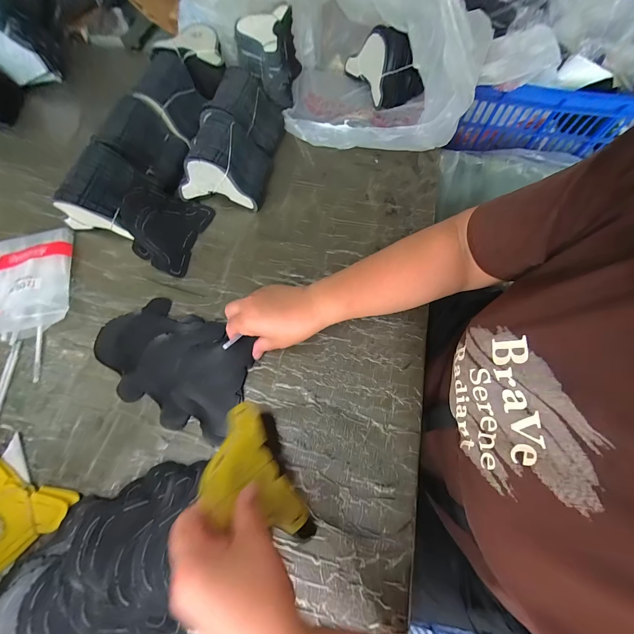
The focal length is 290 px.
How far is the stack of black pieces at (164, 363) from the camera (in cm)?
38.0
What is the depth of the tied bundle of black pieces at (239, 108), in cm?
50.5
